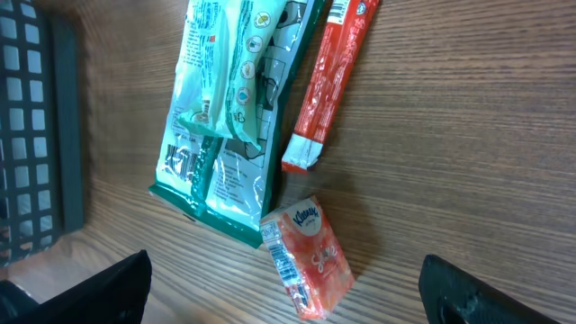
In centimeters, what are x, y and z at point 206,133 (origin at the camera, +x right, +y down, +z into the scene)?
(-6.7, -2.3, 24.8)

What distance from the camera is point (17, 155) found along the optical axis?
35.7 cm

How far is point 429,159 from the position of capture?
0.190 meters

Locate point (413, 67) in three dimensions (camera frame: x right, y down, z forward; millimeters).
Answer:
(84, -61, 190)

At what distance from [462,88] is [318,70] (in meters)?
0.093

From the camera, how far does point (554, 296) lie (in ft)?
0.539

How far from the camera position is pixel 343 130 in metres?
0.219

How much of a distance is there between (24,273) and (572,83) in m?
0.877

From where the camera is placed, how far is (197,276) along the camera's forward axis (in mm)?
322

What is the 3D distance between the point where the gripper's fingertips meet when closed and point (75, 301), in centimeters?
5.6

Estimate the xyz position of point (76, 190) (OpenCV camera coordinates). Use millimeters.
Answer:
(-305, 43, 424)

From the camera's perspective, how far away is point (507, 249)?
0.570 feet

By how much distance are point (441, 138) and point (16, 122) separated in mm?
461

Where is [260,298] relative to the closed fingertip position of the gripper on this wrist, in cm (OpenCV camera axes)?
(-2.3, 9.6, 18.3)

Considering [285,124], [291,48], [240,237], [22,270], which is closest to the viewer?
[291,48]

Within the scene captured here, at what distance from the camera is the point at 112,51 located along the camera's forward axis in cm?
36.4

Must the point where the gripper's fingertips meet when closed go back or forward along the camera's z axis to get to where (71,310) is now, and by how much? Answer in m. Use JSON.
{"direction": "back", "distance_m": 0.034}

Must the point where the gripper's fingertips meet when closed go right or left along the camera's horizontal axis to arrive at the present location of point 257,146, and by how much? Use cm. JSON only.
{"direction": "left", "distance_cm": 2.1}

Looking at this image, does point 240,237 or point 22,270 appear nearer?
point 240,237

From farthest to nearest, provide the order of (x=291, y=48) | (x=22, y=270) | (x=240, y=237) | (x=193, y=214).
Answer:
1. (x=22, y=270)
2. (x=193, y=214)
3. (x=240, y=237)
4. (x=291, y=48)

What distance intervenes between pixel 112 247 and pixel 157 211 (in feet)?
0.426

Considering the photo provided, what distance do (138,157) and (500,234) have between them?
14.28 inches

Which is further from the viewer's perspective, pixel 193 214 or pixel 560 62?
pixel 193 214

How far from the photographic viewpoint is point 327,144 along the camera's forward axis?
0.226 m

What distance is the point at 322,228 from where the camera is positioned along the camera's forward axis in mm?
214

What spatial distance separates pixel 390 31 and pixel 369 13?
1.9 cm

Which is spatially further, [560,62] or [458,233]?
[458,233]
